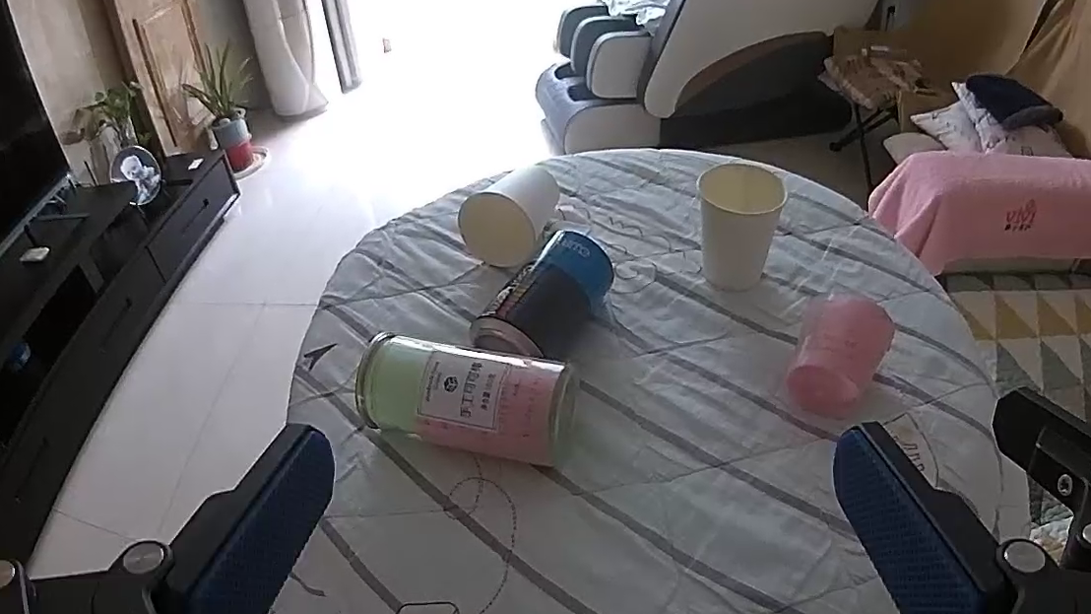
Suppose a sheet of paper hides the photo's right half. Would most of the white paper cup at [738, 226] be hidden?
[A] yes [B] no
[A]
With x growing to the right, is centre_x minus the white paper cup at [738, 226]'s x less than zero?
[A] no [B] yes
[B]
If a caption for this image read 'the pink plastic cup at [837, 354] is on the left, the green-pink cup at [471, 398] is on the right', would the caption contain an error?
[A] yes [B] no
[A]
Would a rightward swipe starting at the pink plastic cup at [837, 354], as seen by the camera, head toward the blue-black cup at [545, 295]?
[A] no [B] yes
[A]
